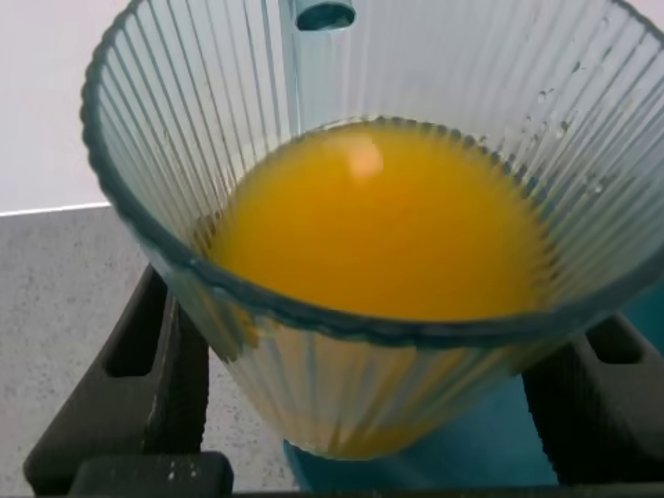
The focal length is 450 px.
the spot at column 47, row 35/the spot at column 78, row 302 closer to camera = The spot at column 47, row 35.
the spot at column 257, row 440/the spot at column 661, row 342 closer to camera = The spot at column 661, row 342.
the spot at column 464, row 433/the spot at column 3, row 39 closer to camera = The spot at column 464, row 433.
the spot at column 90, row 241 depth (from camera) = 18.3 inches.
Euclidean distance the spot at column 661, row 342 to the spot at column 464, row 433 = 5.0 inches.
